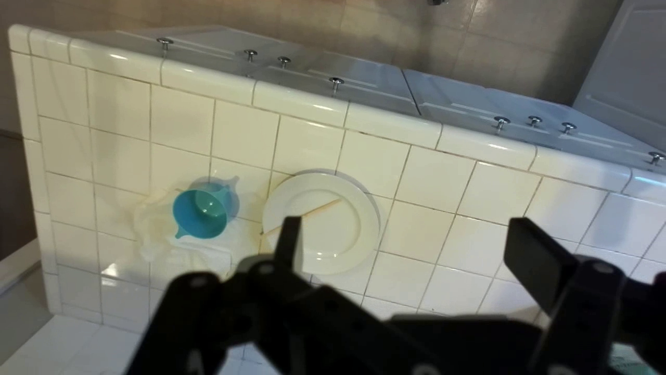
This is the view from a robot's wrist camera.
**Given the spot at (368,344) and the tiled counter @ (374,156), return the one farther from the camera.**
The tiled counter @ (374,156)

